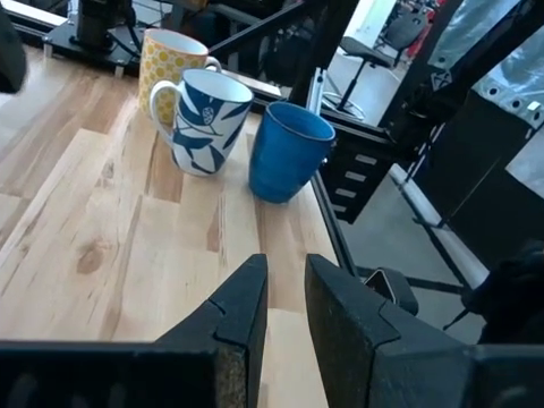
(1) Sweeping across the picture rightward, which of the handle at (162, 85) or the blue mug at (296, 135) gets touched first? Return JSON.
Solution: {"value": "the handle"}
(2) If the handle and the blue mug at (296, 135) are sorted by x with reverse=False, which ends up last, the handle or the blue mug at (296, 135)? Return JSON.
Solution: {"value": "the blue mug"}
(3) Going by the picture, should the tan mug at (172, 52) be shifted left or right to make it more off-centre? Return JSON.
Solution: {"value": "left"}
